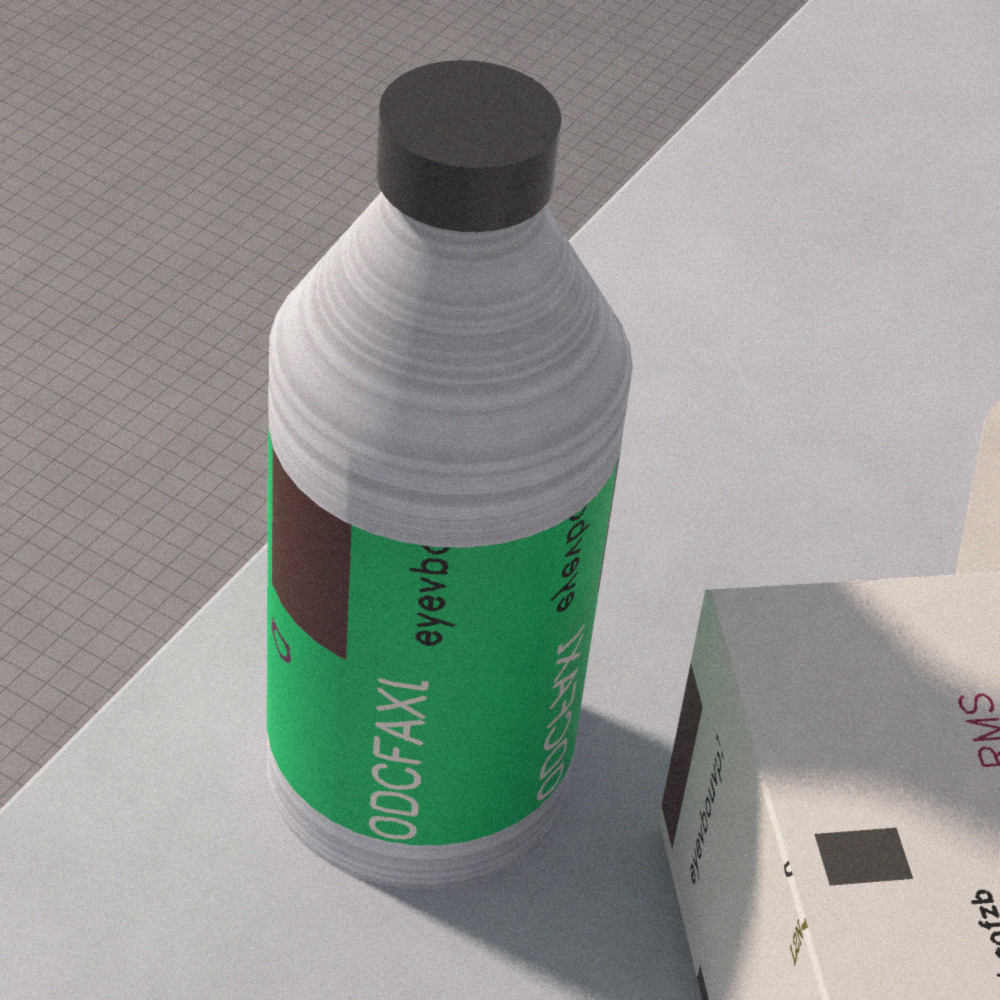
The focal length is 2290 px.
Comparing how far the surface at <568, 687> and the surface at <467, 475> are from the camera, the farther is the surface at <568, 687>.
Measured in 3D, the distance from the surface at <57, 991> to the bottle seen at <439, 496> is fourteen centimetres.
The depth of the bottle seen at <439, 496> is thirty-nine centimetres.
